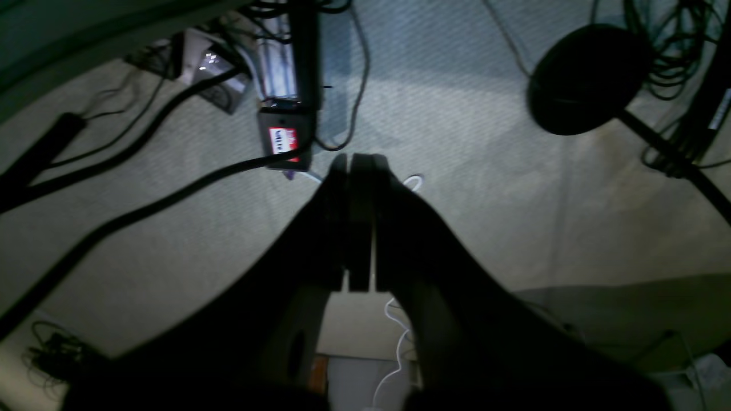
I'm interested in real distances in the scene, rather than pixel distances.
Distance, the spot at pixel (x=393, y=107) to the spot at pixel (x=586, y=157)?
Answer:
43 centimeters
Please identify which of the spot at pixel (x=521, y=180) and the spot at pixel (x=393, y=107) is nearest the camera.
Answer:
the spot at pixel (x=393, y=107)
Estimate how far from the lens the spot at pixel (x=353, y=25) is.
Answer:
52 centimeters
